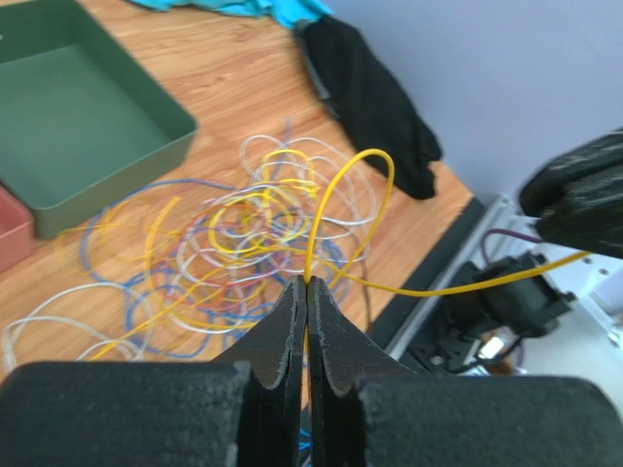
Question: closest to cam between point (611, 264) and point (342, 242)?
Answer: point (611, 264)

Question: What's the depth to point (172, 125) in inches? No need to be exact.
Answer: 18

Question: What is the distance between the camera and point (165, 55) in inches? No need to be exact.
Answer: 21

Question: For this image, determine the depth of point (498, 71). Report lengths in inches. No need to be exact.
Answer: 26

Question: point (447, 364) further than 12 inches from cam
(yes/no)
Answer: Yes

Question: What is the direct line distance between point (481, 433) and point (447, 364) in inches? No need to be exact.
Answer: 20

